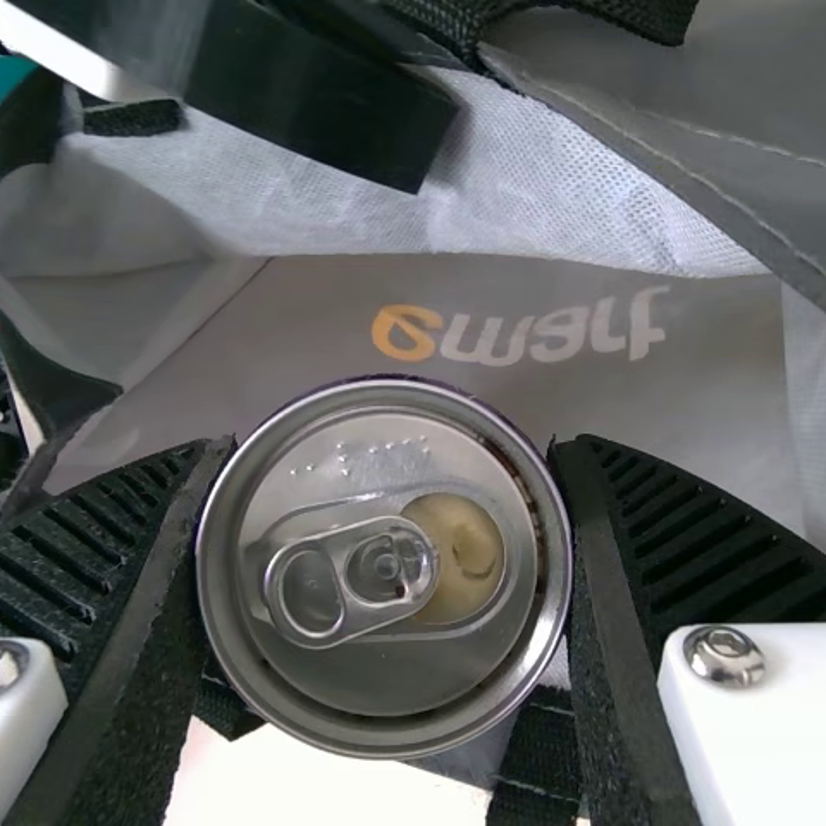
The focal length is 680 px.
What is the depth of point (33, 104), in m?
0.166
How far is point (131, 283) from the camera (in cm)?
21.0
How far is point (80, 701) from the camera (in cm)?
6.7
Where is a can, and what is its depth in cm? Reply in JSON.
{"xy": [386, 537], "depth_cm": 9.4}
